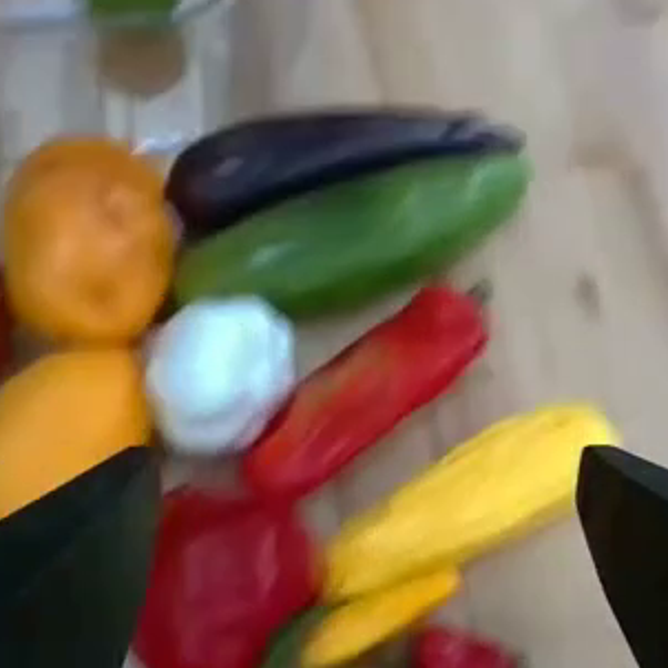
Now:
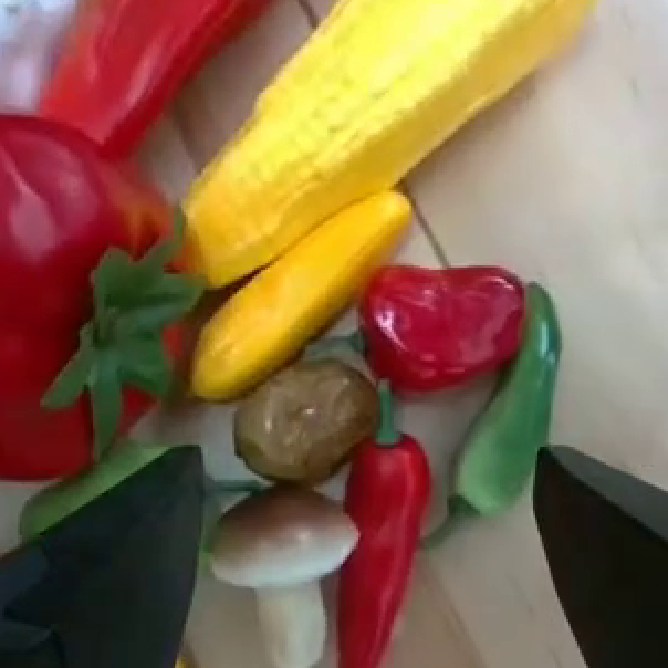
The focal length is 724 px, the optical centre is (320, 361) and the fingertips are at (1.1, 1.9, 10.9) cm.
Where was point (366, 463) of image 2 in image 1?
out of view
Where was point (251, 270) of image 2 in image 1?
[354, 596]
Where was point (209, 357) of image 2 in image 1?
[314, 645]
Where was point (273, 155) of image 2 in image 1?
[394, 538]
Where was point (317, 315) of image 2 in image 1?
[386, 638]
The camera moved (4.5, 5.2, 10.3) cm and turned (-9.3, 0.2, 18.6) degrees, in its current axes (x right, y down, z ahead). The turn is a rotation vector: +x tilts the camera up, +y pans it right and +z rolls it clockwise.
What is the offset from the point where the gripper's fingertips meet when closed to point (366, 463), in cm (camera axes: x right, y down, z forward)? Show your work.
Match in image 1: out of view, so can't triangulate
Depth ≈ 14.7 cm
Right of the camera = (x - centre x) × depth / focal length = (366 - 320) × 14.7 / 724 = 0.9 cm
Down from the camera = (y - centre y) × depth / focal length = (463 - 361) × 14.7 / 724 = 2.1 cm
From the fingertips = (right, down, depth) - fingertips = (0.9, 2.1, 14.7) - (1.1, 1.9, 10.9) = (-0.2, 0.2, 3.8) cm
Between the fingers? no
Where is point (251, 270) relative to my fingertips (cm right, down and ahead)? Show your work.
Match in image 1: (354, 596)
Lens distortion: small
Without the rotation = (354, 596) rotated by (9.3, -0.2, -18.6) degrees = (402, 452)
Shift in y = 452 - 270 = 182 px
Pixels from centre = 452 - 361 = 91 px
Depth = (focal length × move down - pixels from centre × move ahead) / shift = (724 × 5.2 - 91 × 10.3) / 182 = (3764.8 - 937.3) / 182 = 2827.5 / 182 = 15.5 cm
Right of the camera = (x - centre x) × depth / focal length = (251 - 320) × 15.5 / 724 = -1.5 cm
Down from the camera = (y - centre y) × depth / focal length = (270 - 361) × 15.5 / 724 = -1.9 cm
From the fingertips = (right, down, depth) - fingertips = (-1.5, -1.9, 15.5) - (1.1, 1.9, 10.9) = (-2.6, -3.8, 4.6) cm
Between the fingers? no
